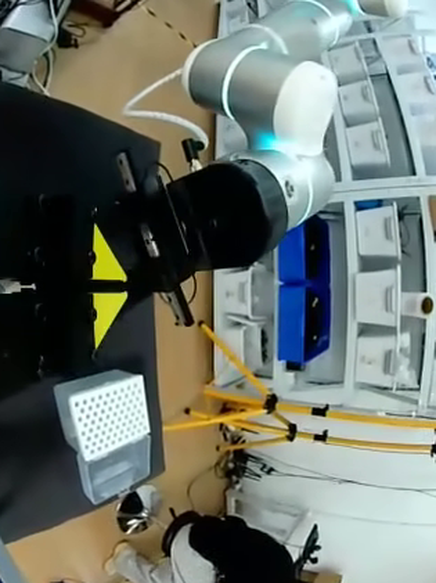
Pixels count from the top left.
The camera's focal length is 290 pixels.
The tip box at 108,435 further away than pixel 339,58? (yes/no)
No.
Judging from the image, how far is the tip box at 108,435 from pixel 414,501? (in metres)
approx 2.449 m
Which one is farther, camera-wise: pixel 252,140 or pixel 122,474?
Pixel 122,474 is the farther one.
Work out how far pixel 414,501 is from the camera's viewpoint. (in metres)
It's 1.429 m away.
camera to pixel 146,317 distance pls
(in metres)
Approximately 0.519 m.
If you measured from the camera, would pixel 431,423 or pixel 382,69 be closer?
Pixel 431,423, I think.
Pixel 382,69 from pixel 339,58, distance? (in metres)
My estimate is 0.565 m.
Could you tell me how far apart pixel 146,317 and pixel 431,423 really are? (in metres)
Around 1.347 m, point to point.
